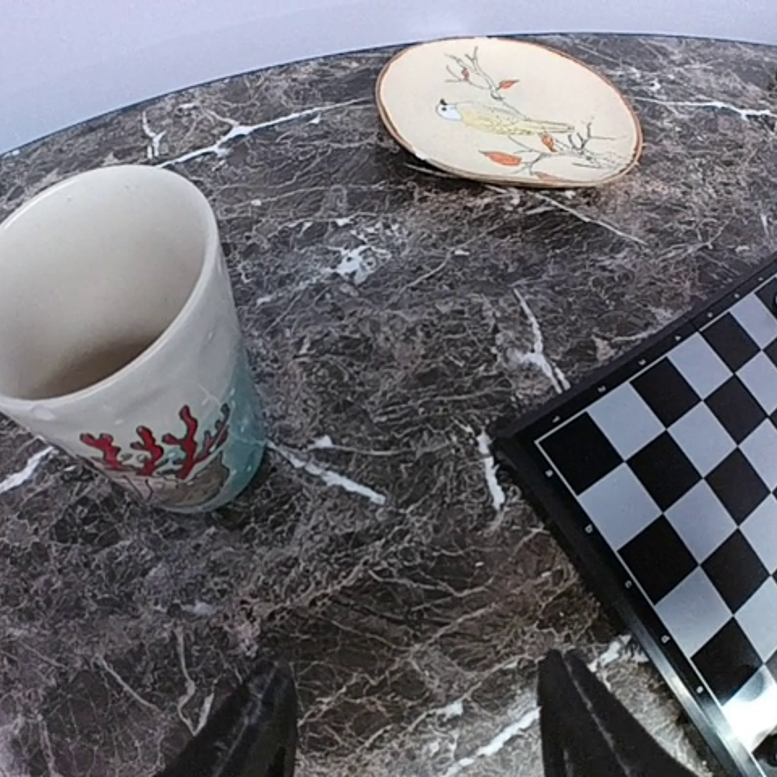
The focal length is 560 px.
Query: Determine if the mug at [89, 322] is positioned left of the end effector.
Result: Yep.
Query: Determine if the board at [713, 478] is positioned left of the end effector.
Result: Nope.
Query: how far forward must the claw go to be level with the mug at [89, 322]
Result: About 0.131 meters.
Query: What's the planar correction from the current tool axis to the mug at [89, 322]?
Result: Left by 0.132 meters, then up by 0.031 meters.
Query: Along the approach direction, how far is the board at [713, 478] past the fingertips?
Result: About 0.148 meters.
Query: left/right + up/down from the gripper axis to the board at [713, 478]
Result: Right by 0.152 meters, then down by 0.055 meters.
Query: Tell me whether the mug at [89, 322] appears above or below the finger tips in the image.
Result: Above.
